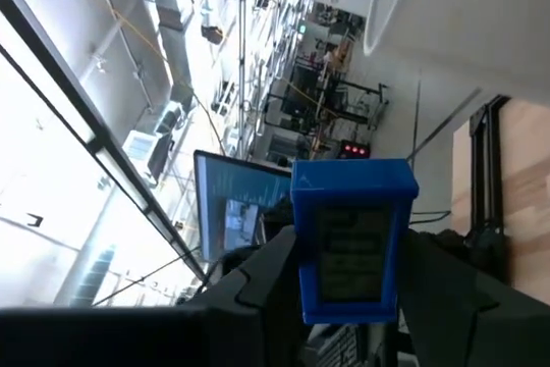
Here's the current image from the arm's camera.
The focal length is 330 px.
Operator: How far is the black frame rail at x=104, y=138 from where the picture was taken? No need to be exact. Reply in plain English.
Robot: Along the camera's viewing axis, the black frame rail at x=104, y=138 is 77 inches out.
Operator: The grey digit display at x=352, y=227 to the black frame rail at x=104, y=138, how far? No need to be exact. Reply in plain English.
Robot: The actual distance between the grey digit display at x=352, y=227 and the black frame rail at x=104, y=138 is close to 89 inches.
